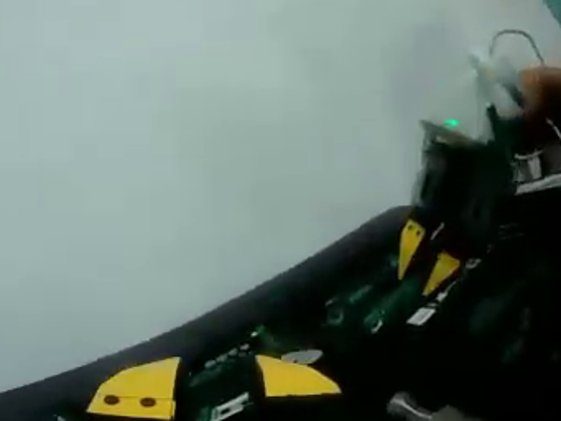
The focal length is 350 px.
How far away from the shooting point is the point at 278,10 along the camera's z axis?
749mm

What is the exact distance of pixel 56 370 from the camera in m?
0.492

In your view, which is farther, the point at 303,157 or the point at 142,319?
the point at 303,157

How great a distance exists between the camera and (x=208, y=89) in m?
0.660

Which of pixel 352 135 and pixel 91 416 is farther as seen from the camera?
pixel 352 135

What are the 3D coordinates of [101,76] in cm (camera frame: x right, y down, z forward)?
(-33.6, -26.3, 57.3)

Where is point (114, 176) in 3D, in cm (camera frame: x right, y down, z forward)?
(-29.5, -6.1, 57.2)

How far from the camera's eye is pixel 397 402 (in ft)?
0.537

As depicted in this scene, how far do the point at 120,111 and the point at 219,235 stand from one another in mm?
303

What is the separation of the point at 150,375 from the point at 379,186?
783 mm

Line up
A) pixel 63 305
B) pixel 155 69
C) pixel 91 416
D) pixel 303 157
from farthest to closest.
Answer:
pixel 303 157 → pixel 155 69 → pixel 63 305 → pixel 91 416

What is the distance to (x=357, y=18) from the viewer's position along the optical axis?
2.783ft

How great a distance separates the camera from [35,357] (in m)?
0.477

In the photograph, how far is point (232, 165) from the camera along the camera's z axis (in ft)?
2.191

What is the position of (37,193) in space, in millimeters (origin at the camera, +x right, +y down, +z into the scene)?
(-427, -31, 508)

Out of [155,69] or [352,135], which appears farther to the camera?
[352,135]

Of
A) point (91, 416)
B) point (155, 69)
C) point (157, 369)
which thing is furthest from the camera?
point (155, 69)

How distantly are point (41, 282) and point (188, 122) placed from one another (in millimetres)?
408

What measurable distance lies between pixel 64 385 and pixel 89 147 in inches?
16.49

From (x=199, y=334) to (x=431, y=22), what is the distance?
3.829 ft

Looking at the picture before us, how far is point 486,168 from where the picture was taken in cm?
24.1

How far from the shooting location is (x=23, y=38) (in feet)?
1.657

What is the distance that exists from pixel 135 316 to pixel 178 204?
0.726 ft
